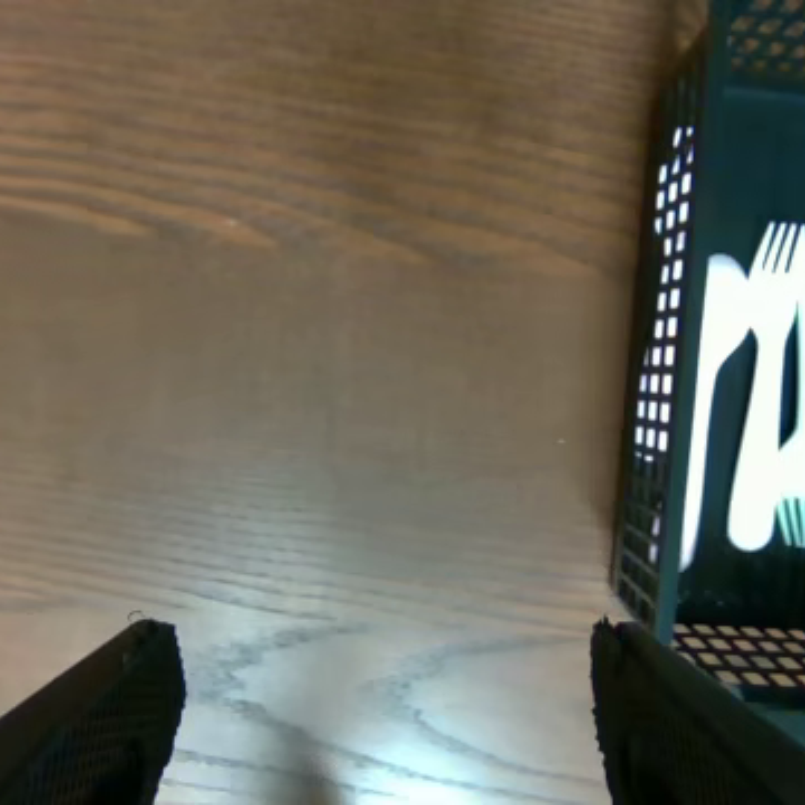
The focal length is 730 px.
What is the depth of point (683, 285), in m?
0.285
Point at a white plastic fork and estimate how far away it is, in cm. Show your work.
Position in the image: (768, 287)
Opposite edges: (749, 551), (779, 224)
Apparent size = √((779 - 749)² + (551 - 224)²) = 328 px
True size ≈ 16.4 cm
Distance from the camera = focal length × true size / apparent size = 730 × 16.4 / 328 = 36.5 cm
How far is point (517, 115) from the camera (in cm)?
35.6
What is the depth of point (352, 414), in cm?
35.8
